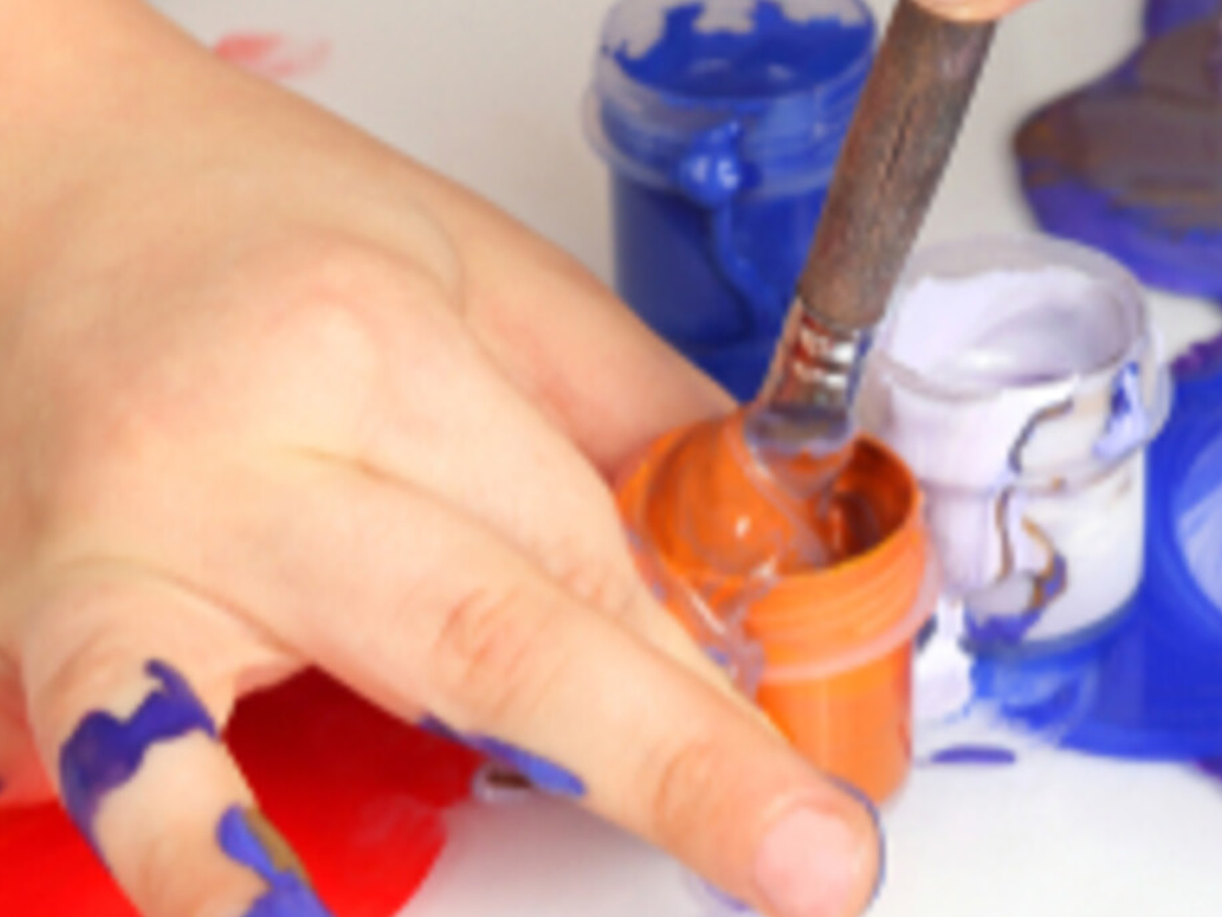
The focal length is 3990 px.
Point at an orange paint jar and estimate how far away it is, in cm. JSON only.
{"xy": [796, 588], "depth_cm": 36.5}
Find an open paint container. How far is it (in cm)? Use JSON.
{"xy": [1022, 426], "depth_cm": 38.8}
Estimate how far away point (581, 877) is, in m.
0.378
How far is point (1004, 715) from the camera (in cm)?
39.4
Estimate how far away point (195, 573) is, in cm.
37.0
